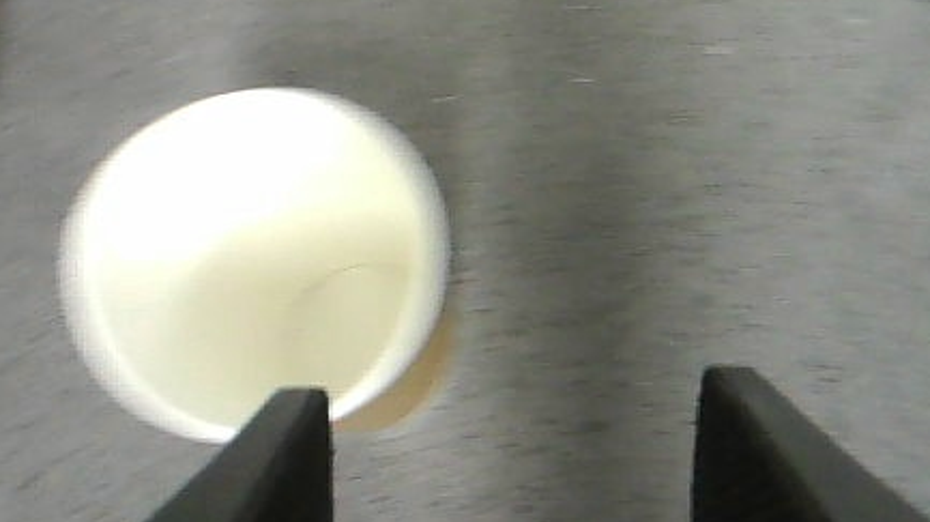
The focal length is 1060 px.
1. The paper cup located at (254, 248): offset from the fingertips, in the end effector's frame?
left 7.4 cm, down 6.3 cm, forward 18.7 cm
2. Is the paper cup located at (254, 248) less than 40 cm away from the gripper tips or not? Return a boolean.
true
